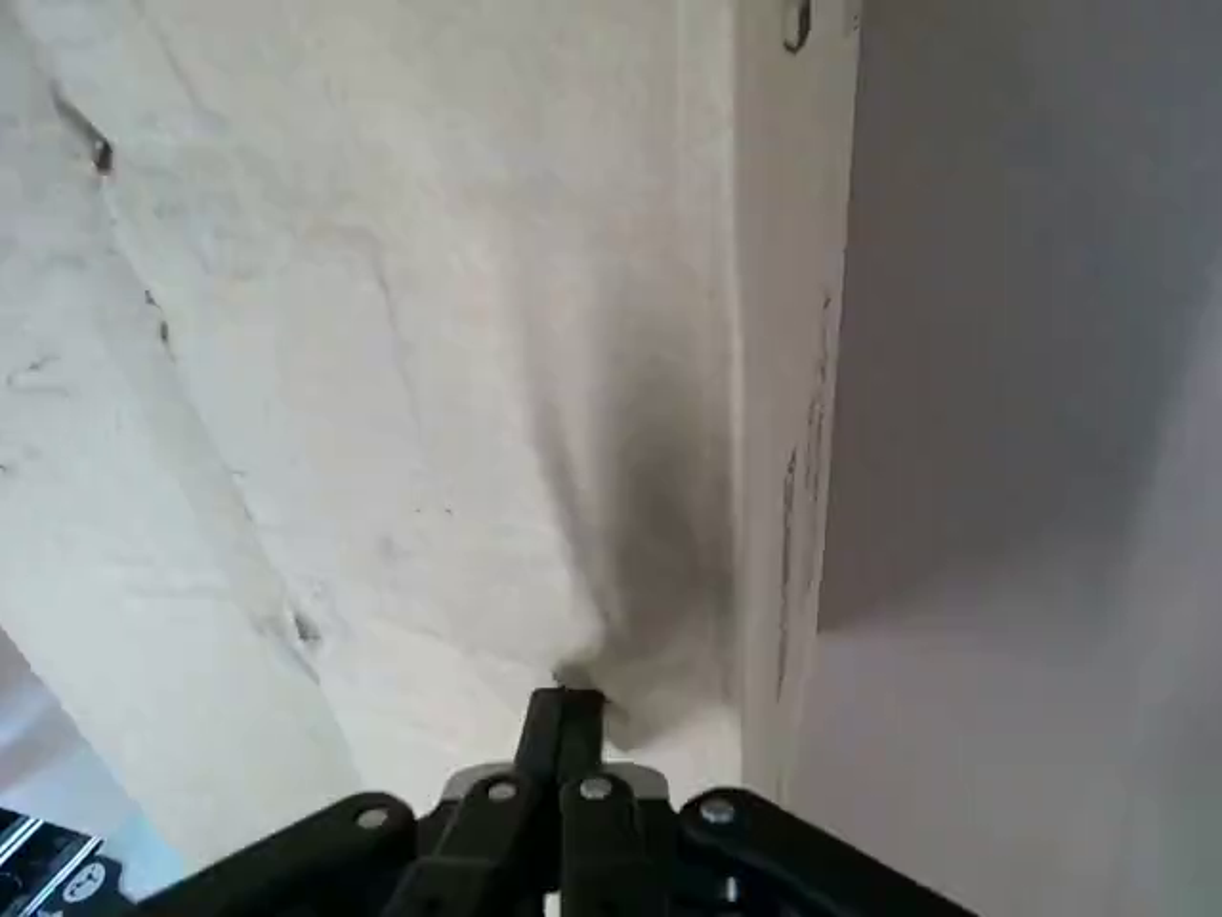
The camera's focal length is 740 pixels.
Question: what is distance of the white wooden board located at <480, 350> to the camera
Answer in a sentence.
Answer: That's 116 millimetres.

